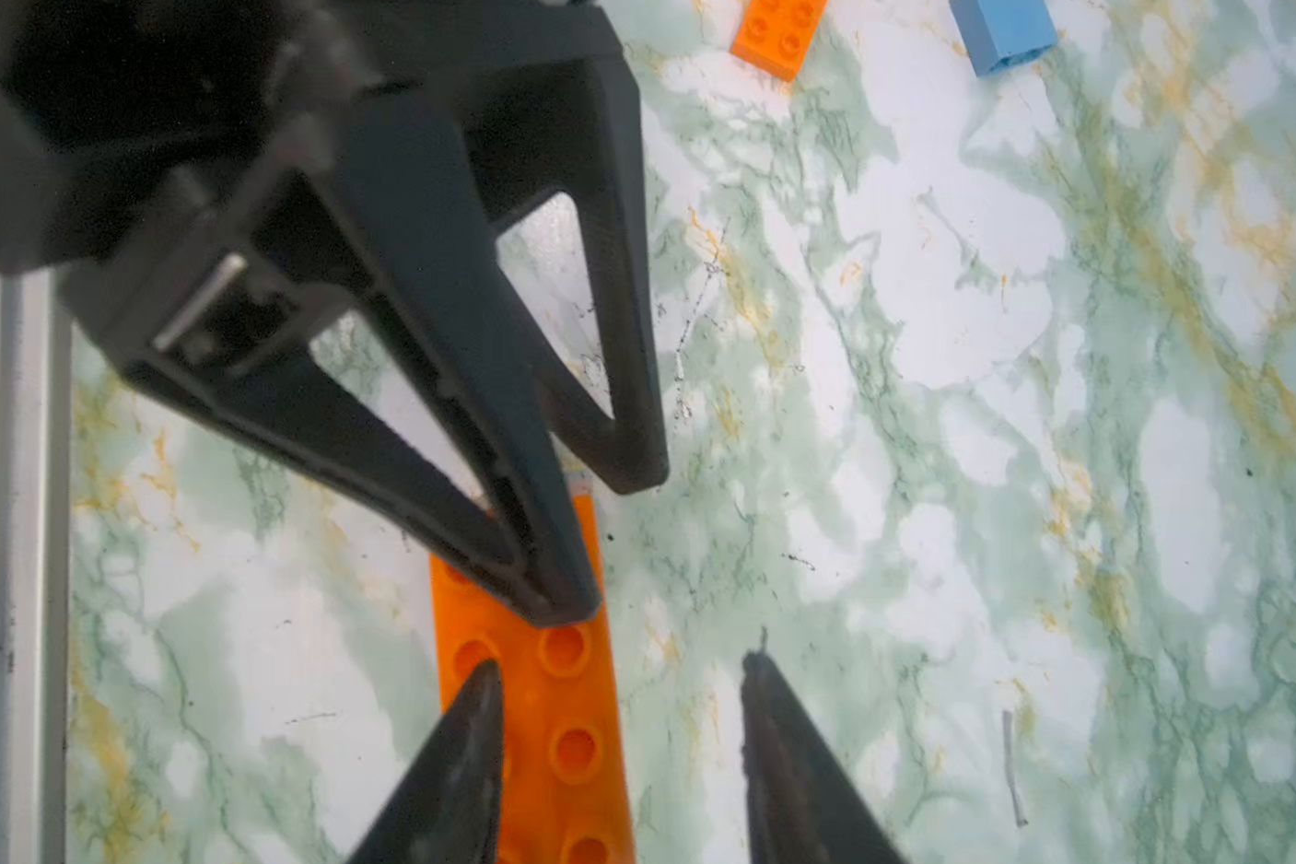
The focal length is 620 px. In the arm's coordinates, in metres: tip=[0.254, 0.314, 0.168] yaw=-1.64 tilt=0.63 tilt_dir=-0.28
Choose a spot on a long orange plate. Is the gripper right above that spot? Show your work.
Long orange plate: at (577, 750)
Spot straight below the gripper: (619, 659)
Error right in the image ~ -0.008 m
Error up in the image ~ -0.014 m
Image right, in the arm's axes = (cos(yaw), sin(yaw)) = (cos(-1.64), sin(-1.64)) = (-0.069, -0.998)
Image up, in the arm's axes = (-sin(yaw), cos(yaw)) = (0.998, -0.069)
Move = error right * image right + error up * image up = -0.008 * (-0.069, -0.998) + (-0.014) * (0.998, -0.069) = (-0.013, 0.009) m
Goal = tip + move = (0.254, 0.314) + (-0.013, 0.009) = (0.241, 0.323) m
Distance to move = sqrt((-0.013)**2 + 0.009**2) = 0.016 m
Lined up (within 0.02 m)? 0.016 < 0.02, so yes
